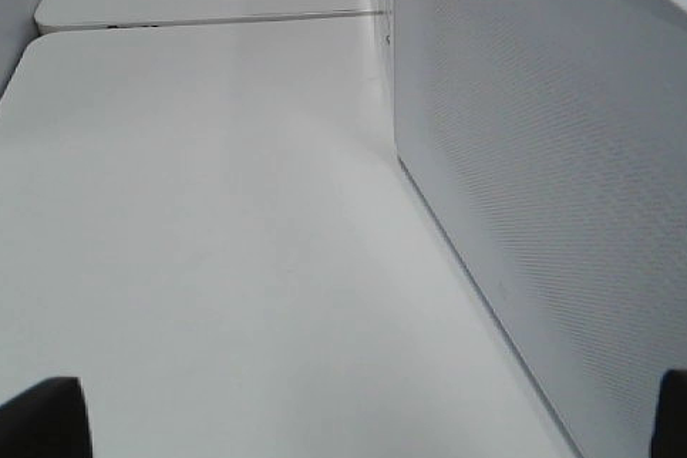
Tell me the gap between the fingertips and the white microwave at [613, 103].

7.4 inches

